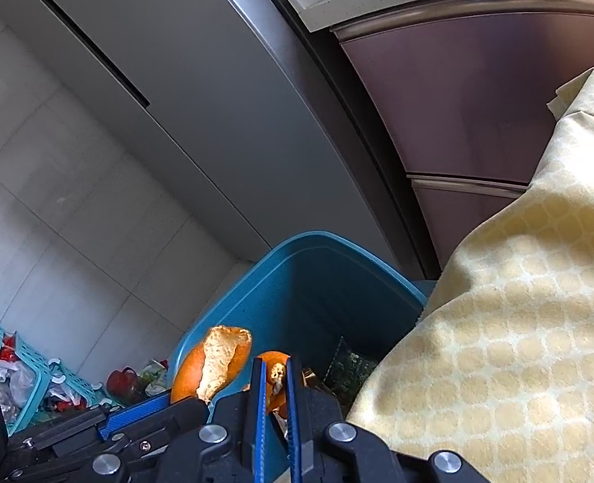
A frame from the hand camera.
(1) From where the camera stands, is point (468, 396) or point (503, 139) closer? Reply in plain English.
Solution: It's point (468, 396).
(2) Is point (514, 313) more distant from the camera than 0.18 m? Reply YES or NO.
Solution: NO
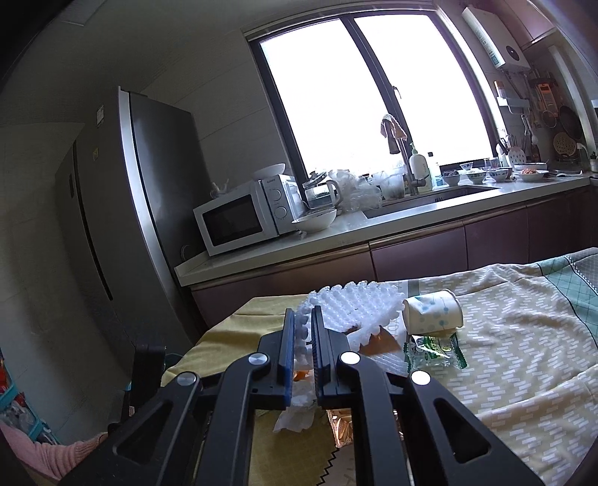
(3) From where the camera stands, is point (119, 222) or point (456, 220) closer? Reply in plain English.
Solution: It's point (456, 220).
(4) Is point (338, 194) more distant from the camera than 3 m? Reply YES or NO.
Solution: NO
